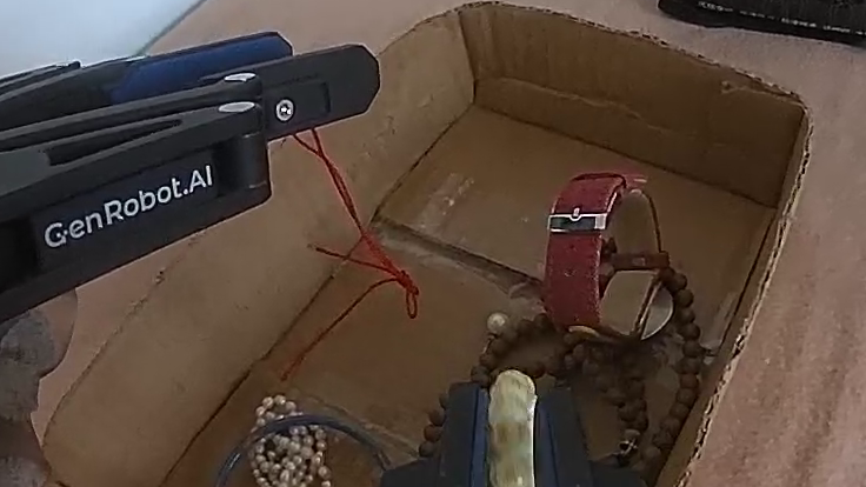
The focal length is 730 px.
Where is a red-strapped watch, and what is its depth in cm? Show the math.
Position in the image: (584, 211)
Edges: (596, 330), (608, 171)
Span in the image = √((608 - 596)² + (330 - 171)²) = 159 px
Real span ≈ 5.0 cm
Depth = focal length · real span / span in the image = 730 · 5.0 / 159 = 23.0 cm
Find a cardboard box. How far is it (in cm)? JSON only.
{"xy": [499, 100], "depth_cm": 34.3}
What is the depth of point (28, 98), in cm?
15.3
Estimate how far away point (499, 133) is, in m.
0.338
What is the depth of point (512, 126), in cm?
34.0
